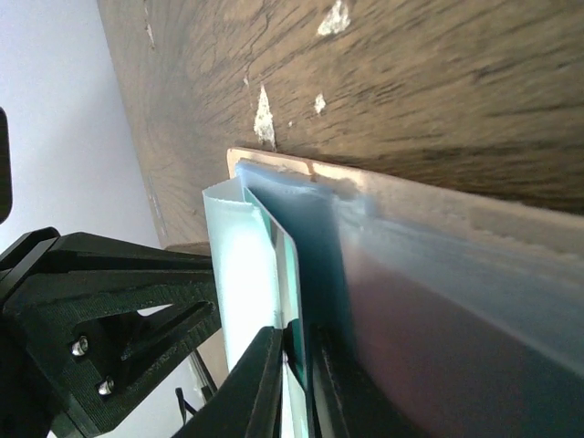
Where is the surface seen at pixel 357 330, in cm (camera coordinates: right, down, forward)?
(1.6, 2.6, 8.3)

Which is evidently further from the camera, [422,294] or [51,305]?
[51,305]

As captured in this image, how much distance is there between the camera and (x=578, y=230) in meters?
0.038

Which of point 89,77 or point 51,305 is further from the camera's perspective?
point 89,77

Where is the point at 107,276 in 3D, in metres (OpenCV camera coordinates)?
(-0.067, 0.021, 0.130)

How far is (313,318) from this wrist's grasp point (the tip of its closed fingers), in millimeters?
9

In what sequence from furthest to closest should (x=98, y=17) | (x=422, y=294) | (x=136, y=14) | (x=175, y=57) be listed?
(x=98, y=17)
(x=136, y=14)
(x=175, y=57)
(x=422, y=294)

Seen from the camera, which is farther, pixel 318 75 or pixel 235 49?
pixel 235 49

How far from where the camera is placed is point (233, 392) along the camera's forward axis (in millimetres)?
60

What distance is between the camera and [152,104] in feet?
0.923

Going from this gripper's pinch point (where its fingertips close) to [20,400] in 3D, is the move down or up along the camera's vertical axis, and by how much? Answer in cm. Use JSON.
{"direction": "down", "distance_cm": 2.6}

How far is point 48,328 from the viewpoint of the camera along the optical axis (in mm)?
116

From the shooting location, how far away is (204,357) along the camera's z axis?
0.414 m

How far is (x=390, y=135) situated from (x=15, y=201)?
64.5cm

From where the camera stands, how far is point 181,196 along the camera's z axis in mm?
272

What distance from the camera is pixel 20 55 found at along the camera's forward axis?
1.686 feet

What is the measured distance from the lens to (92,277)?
127 mm

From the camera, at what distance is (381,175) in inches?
2.51

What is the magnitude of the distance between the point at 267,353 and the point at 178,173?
0.204 m

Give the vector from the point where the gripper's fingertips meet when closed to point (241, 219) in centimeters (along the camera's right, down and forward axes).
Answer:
(-1.7, -3.4, 1.5)

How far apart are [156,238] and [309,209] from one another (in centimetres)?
59.4

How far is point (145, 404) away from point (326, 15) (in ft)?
2.510

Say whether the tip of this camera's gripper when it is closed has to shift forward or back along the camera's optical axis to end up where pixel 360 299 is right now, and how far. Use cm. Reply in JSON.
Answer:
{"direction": "back", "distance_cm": 1.7}

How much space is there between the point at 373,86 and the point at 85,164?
2.018ft

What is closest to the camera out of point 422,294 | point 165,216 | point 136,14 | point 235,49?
point 422,294

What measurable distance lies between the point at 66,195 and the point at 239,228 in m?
0.568

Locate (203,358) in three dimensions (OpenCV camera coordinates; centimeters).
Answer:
(-10.7, 17.1, 43.7)
